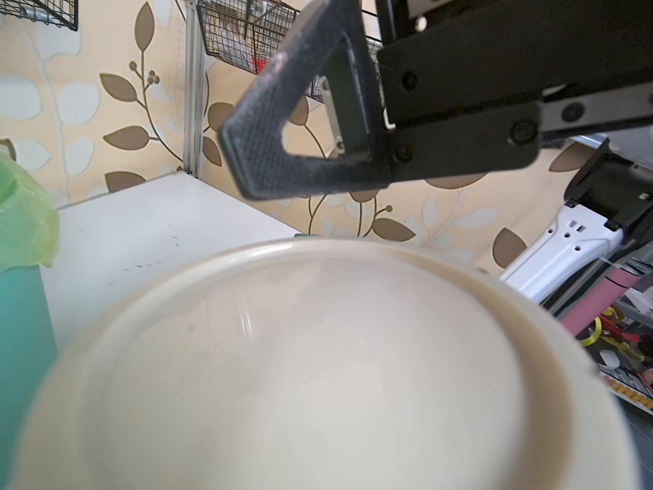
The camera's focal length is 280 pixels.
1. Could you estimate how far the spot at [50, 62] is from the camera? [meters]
Estimated at 0.459 m.
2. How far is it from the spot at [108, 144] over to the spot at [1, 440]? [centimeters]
Around 55.5 cm, point to point.
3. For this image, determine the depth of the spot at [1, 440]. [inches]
Somewhere near 8.8 in.
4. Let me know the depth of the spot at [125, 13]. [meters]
0.530 m or so.
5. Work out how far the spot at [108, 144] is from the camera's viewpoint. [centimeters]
It's roughly 59.9 cm from the lens.
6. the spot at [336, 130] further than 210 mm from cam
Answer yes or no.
no
